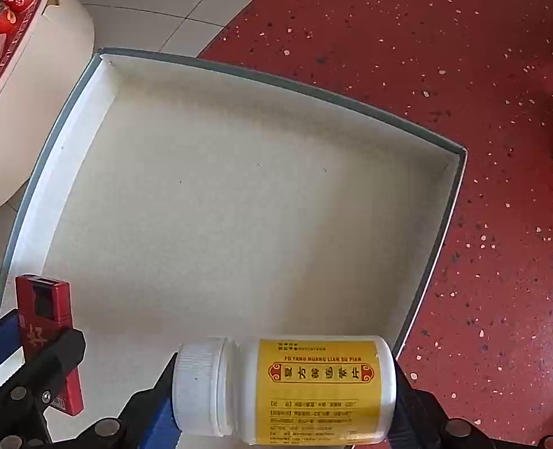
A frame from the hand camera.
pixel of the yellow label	(286,394)
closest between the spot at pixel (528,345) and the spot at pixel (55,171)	the spot at pixel (528,345)
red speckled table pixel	(478,52)
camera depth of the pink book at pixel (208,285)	pink book not visible
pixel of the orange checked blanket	not visible
